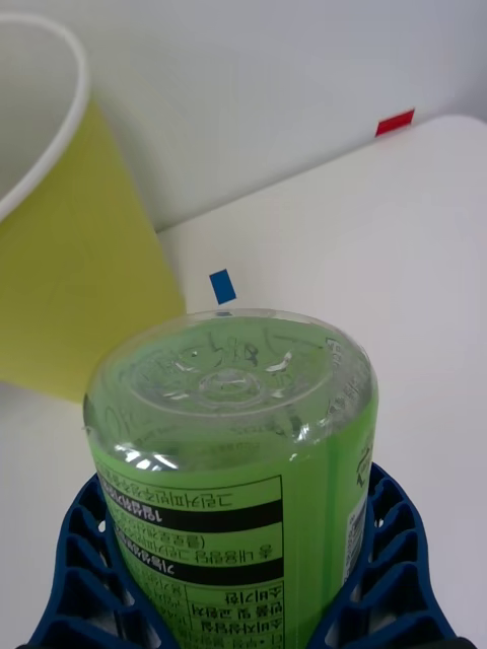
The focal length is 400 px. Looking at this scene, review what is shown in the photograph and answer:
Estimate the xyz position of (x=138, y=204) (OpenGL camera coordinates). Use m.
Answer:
(-0.068, 0.083, -0.267)

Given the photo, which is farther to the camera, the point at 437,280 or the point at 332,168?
the point at 332,168

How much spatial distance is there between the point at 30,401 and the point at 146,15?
0.336 meters

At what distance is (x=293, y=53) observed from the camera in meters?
0.345

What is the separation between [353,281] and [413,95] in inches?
9.47

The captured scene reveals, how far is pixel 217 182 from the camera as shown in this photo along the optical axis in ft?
1.424

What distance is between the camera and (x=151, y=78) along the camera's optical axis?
1.050 ft

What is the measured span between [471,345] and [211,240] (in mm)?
255

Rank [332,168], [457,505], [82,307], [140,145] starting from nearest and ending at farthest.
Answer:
[82,307] → [457,505] → [140,145] → [332,168]

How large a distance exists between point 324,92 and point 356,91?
3.9 centimetres

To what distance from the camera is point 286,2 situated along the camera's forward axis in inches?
12.18

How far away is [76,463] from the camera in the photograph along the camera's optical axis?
340 millimetres

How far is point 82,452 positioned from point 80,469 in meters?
0.013

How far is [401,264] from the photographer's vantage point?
353mm

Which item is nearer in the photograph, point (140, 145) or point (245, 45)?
point (245, 45)

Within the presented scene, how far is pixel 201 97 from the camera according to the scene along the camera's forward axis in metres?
0.349

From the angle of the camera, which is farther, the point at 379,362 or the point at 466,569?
the point at 379,362

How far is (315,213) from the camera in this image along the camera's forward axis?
0.398m

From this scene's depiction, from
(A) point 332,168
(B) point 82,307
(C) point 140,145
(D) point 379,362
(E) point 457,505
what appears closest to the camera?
(B) point 82,307

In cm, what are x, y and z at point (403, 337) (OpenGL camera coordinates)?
(13.4, -0.8, -32.5)

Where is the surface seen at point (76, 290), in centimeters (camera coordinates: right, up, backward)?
(-9.0, 2.0, -22.0)

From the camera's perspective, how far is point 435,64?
407mm

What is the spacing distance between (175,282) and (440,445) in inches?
9.66
